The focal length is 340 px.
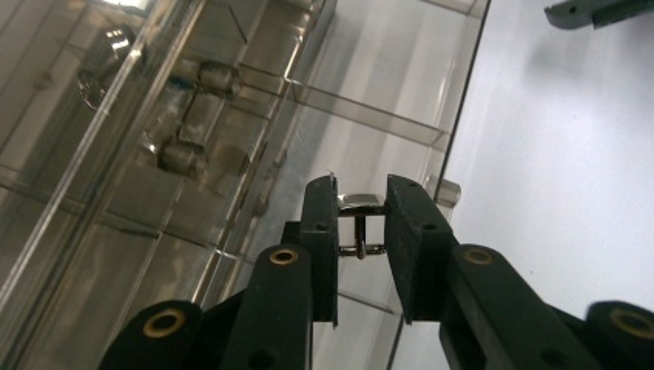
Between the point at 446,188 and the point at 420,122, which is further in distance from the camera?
the point at 420,122

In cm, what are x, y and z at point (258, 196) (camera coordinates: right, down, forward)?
(-3.7, 0.6, 17.8)

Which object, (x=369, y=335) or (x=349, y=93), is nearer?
(x=369, y=335)

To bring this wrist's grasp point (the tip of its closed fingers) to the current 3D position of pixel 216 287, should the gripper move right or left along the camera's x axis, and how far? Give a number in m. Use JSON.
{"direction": "left", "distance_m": 0.061}

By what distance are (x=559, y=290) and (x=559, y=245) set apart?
2.2 centimetres

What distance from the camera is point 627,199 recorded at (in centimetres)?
17.0

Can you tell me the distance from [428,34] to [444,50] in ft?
0.046

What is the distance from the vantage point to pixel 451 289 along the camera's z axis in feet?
0.242

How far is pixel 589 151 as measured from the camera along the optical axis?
177 mm

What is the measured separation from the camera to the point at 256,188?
0.567ft

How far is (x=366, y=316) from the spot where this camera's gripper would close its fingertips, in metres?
0.078

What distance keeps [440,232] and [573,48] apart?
0.187 m

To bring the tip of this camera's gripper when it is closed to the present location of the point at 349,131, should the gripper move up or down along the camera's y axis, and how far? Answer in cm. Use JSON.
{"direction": "up", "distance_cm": 3.7}

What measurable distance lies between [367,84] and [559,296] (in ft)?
0.484

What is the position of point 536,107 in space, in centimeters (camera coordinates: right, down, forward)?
(11.5, -4.3, 18.4)

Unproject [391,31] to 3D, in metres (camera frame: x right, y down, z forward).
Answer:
(0.038, -0.092, 0.200)

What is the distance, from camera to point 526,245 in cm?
16.8

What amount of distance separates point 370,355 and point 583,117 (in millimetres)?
169

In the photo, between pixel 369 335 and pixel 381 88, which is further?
pixel 381 88

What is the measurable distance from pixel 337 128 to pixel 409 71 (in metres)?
0.054

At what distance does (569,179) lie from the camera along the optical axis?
17.4 centimetres

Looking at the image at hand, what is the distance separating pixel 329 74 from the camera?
7.70 inches

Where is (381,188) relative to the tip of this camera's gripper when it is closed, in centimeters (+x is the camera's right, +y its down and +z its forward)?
(1.9, -0.6, 6.5)

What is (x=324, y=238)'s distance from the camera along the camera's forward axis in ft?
0.255

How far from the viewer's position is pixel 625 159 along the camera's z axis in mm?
175
